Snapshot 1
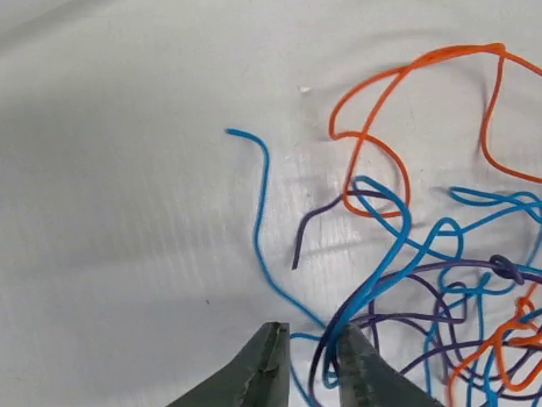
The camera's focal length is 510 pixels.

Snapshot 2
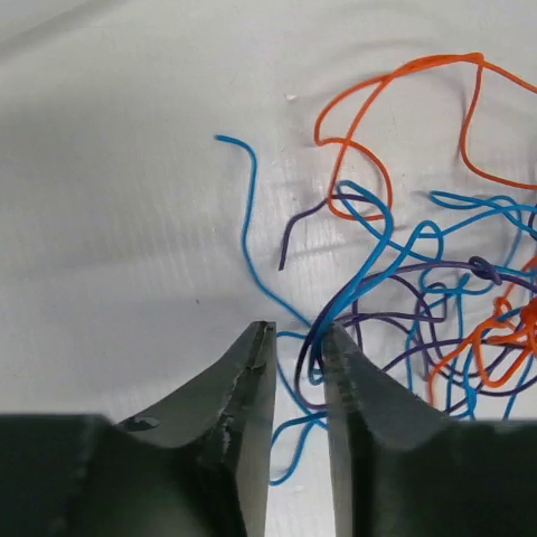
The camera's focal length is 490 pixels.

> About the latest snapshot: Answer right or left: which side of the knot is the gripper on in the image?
Left
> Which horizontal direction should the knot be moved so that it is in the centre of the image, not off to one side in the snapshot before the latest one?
Left
